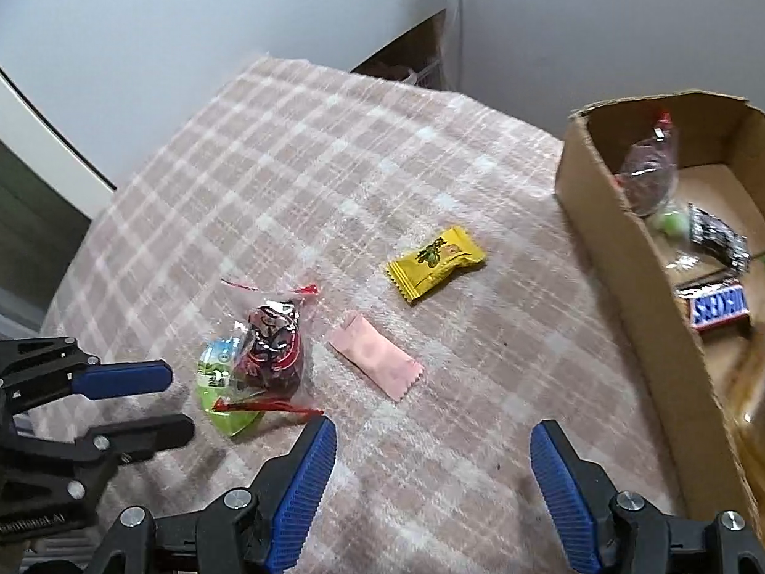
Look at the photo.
For the pink sachet, the width is 0.020 metres.
Measured along its longest side, the pink sachet is about 0.048 metres.
The range from the camera to the small yellow snack packet is 0.198 metres.
